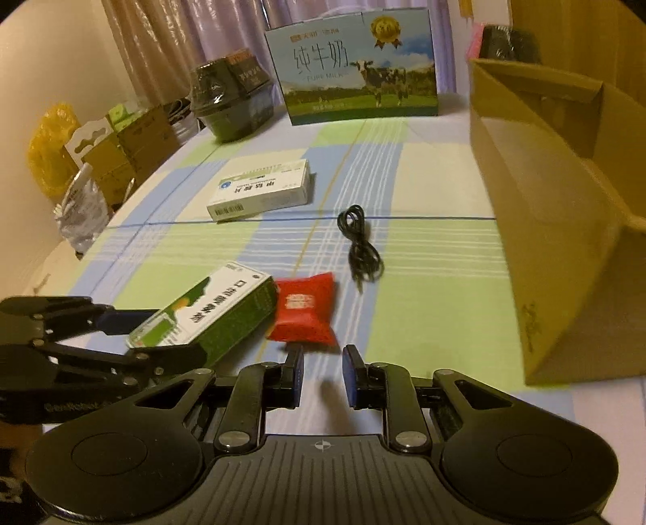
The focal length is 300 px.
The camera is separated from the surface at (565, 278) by 0.108m.
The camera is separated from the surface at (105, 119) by 1.126m.
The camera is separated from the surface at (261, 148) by 0.485m.
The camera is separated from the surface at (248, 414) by 0.067m.
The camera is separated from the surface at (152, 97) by 1.452m.
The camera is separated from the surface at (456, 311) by 0.205m.
